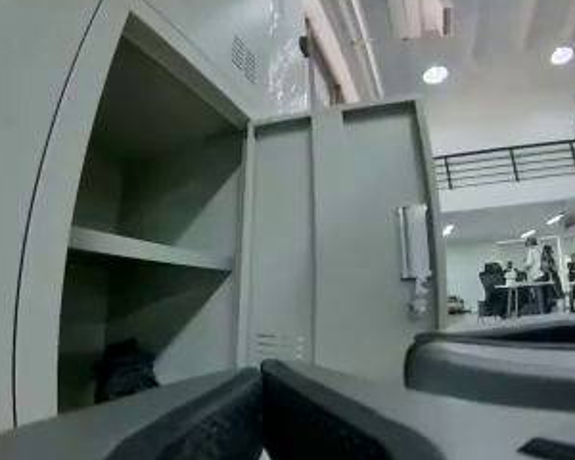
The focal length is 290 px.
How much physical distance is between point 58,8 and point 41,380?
10.97 inches

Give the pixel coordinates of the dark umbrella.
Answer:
[125,370]

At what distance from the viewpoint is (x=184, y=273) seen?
49.9 centimetres

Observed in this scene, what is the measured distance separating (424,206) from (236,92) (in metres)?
0.302

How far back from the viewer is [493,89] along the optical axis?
4.550m

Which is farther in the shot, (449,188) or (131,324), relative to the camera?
(449,188)

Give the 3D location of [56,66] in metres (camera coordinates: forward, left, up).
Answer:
(0.157, 0.170, 0.122)

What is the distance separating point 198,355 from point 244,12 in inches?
23.79

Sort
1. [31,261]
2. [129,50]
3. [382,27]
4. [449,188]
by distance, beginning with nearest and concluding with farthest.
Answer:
1. [31,261]
2. [129,50]
3. [382,27]
4. [449,188]

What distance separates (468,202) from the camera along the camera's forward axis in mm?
5097

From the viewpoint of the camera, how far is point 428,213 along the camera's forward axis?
0.336 metres

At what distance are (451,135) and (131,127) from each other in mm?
6032

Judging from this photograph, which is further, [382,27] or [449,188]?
[449,188]

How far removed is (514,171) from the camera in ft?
15.523

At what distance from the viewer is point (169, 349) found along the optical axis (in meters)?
0.481

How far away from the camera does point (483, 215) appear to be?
498.2 cm

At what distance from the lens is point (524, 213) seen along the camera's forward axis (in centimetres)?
465.3

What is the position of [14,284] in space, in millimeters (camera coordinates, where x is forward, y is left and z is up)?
(134, 169, -36)
